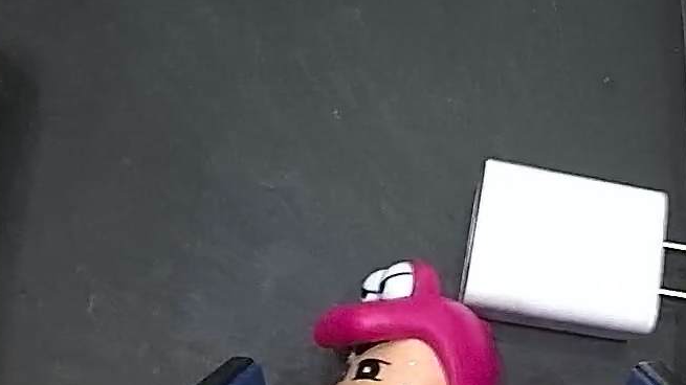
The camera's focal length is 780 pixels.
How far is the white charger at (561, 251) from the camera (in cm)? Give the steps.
Actual size ≈ 4.9 cm
Endpoints: (469, 234), (663, 271)
Size in pixels = √((663 - 469)² + (271 - 234)²) = 197 px
Distance = focal length · actual size / size in pixels = 780 · 4.9 / 197 = 19.4 cm
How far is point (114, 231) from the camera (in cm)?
19.6
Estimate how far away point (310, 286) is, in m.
0.196
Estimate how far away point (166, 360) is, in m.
0.186
